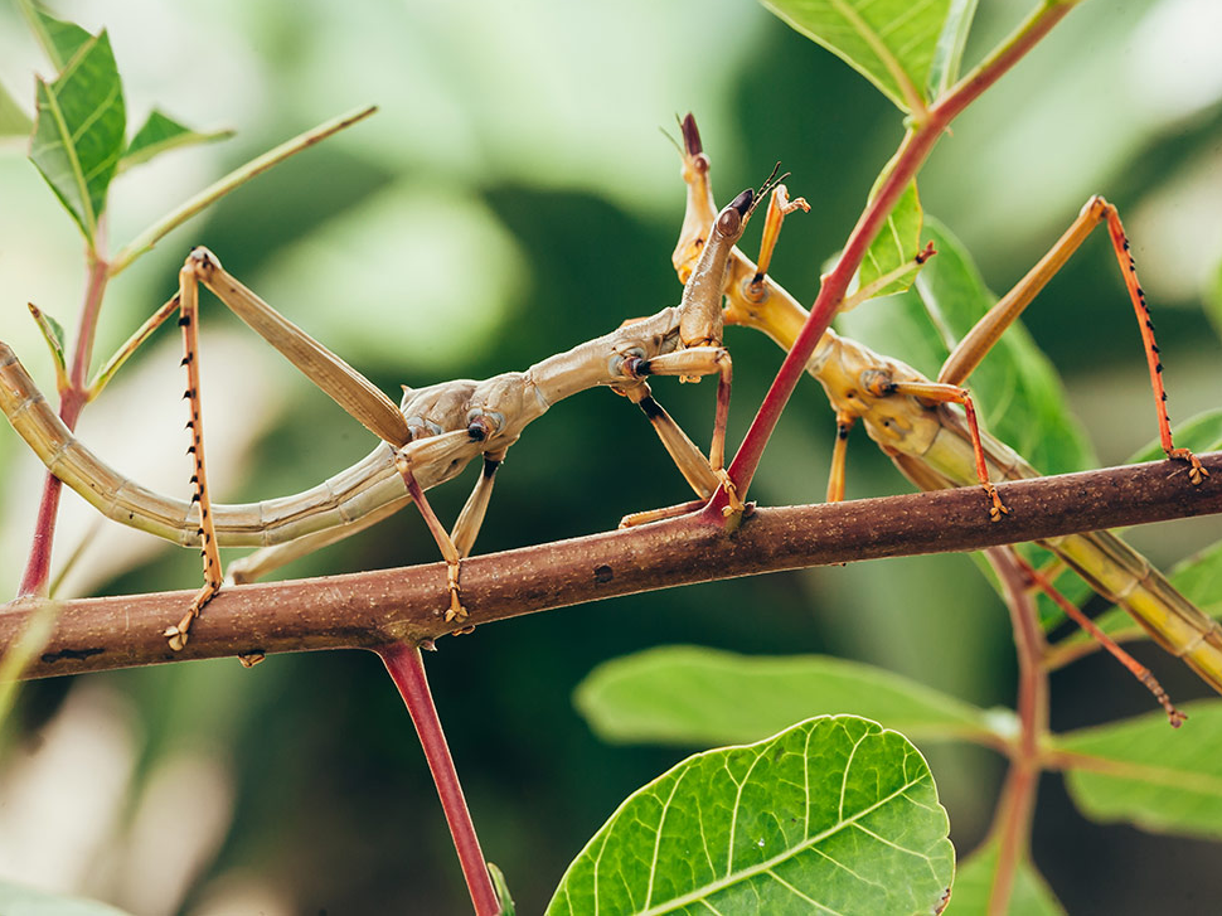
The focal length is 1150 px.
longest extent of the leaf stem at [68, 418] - 3.5 centimeters.
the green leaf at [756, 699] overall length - 5.4 centimeters.
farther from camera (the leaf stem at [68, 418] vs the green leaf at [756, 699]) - The green leaf.
